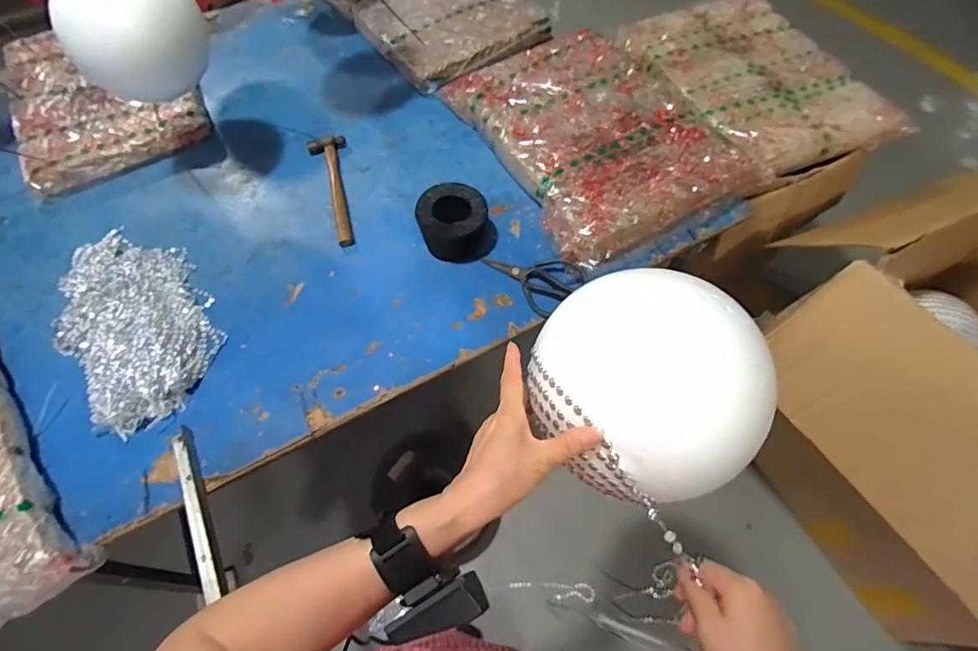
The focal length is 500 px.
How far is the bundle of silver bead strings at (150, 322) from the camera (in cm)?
79.8
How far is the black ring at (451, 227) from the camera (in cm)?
83.0
